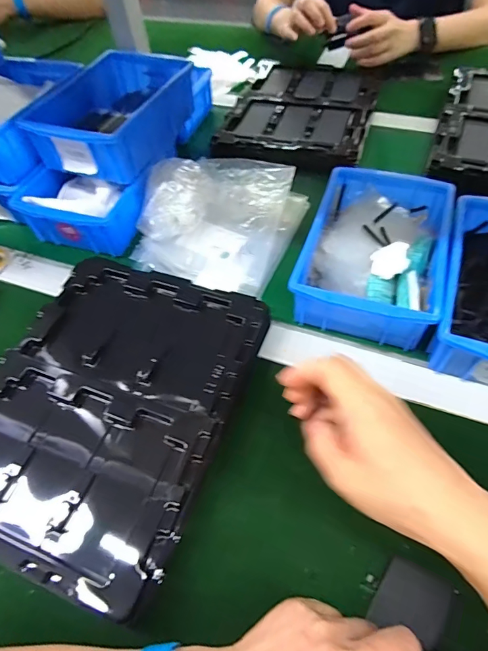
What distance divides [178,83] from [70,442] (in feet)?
1.42

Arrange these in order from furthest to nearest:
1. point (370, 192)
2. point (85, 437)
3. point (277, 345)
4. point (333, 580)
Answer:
point (370, 192)
point (277, 345)
point (85, 437)
point (333, 580)

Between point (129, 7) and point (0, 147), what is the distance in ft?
1.16

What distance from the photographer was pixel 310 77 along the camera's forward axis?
2.294 feet

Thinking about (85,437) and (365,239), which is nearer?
(85,437)

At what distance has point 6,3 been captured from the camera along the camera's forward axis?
0.85 metres

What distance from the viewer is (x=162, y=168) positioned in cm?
49.3

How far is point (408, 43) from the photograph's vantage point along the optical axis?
679 millimetres

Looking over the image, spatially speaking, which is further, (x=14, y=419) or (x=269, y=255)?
(x=269, y=255)

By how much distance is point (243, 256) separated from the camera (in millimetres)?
478

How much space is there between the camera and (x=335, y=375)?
0.26 meters

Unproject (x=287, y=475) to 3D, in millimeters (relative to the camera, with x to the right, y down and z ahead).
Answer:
(35, 121, 325)

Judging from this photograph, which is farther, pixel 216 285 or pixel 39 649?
pixel 216 285

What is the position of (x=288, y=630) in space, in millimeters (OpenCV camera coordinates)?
(25, 169, 225)

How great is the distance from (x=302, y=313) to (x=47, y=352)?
254 millimetres

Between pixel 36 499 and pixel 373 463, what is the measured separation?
25.3 cm

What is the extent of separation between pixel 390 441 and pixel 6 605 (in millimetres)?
289

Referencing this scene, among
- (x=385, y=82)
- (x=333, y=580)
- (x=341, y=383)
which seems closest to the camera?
(x=341, y=383)

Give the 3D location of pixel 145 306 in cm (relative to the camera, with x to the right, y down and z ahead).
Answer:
(-10.1, -1.9, 41.5)

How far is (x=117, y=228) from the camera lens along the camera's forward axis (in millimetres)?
474

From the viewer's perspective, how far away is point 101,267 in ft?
1.46

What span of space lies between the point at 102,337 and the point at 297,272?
7.91 inches

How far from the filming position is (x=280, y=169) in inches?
21.38
